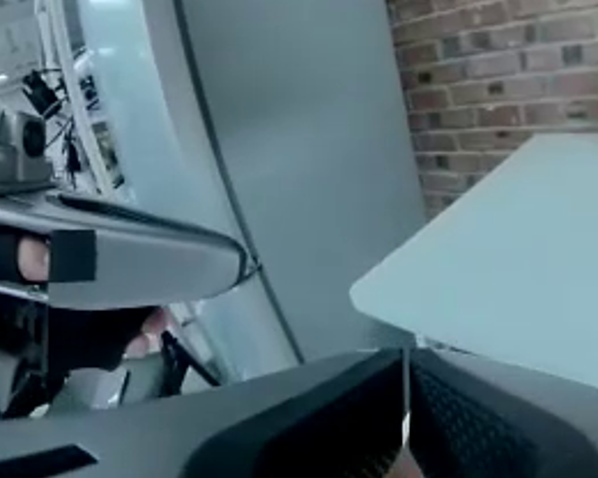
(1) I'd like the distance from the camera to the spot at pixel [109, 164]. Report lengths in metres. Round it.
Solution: 0.92 metres
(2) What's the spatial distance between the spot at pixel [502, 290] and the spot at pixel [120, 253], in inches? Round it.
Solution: 11 inches
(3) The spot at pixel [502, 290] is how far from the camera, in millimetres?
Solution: 268 millimetres
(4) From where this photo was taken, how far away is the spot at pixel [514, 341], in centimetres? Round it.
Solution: 22 centimetres
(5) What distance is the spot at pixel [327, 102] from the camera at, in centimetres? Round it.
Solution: 62 centimetres
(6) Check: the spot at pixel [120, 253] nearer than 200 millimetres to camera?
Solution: Yep
